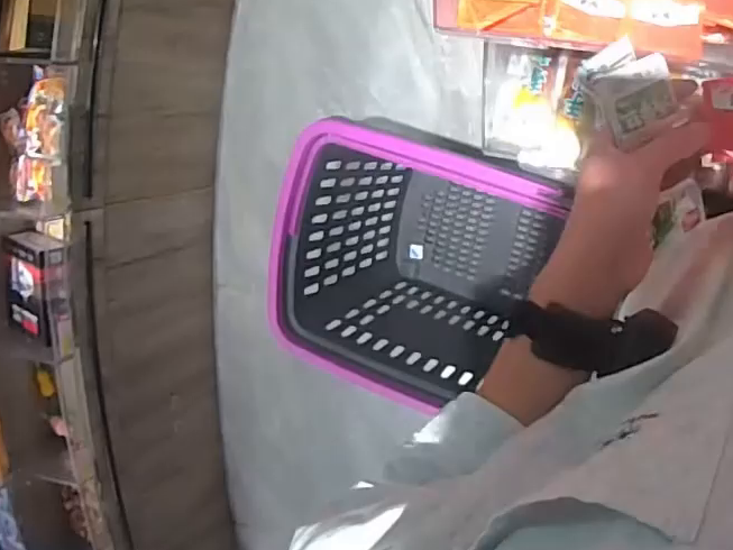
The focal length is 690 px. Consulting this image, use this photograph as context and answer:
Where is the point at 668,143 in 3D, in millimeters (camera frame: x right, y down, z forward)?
(195, -87, 413)

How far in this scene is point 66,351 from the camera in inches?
54.54

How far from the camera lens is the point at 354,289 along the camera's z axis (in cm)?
142.8

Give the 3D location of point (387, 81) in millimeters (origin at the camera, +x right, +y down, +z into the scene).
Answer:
(35, -441, 1571)

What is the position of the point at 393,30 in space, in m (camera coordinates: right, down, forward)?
(0.037, -0.546, 1.514)

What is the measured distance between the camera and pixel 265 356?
6.293ft

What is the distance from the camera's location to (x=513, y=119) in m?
0.82

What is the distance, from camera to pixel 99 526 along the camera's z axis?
1557mm

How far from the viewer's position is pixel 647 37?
1.855 feet

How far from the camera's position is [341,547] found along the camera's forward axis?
0.34 metres

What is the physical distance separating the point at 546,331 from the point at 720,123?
0.612ft

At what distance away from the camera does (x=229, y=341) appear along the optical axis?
6.437ft

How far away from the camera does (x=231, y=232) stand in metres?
1.89
